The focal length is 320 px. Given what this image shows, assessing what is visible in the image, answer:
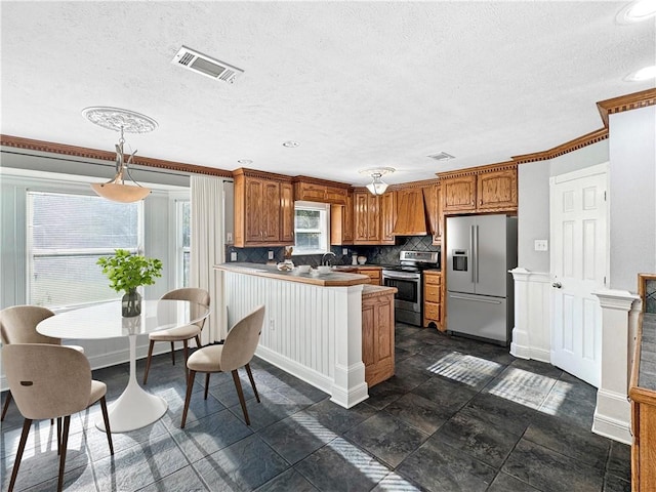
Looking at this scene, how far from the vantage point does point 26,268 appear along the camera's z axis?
3.30m

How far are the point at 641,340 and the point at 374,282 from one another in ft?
14.2

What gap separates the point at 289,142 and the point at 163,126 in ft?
3.72

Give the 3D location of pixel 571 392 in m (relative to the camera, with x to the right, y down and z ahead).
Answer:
(2.25, 1.35, 2.96)

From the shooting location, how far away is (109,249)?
12.6 ft

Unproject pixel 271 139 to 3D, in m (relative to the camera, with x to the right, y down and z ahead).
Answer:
(-0.56, -1.04, 3.13)

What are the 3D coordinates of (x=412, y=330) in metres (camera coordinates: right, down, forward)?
(1.33, 1.33, 5.02)

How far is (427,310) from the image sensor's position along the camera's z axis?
5117mm

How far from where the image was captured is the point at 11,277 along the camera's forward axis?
127 inches

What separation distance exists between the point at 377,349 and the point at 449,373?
0.91 meters

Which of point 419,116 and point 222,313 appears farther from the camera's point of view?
point 222,313

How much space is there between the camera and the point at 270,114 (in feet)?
8.13

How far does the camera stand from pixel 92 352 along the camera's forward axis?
361 centimetres

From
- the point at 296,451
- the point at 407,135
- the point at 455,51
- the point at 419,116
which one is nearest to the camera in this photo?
the point at 455,51

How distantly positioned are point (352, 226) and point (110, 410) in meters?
4.55

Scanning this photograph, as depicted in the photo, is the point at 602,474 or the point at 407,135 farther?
the point at 407,135

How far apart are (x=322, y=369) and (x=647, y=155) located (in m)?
3.00

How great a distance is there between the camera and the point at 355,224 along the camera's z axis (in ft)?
20.3

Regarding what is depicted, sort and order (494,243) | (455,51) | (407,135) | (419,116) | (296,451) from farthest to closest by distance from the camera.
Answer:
(494,243)
(407,135)
(419,116)
(296,451)
(455,51)

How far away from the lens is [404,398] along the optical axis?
2.87 meters

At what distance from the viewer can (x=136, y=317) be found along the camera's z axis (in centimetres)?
262

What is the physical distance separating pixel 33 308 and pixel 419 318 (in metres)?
4.73

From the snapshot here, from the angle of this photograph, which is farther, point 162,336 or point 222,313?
point 222,313
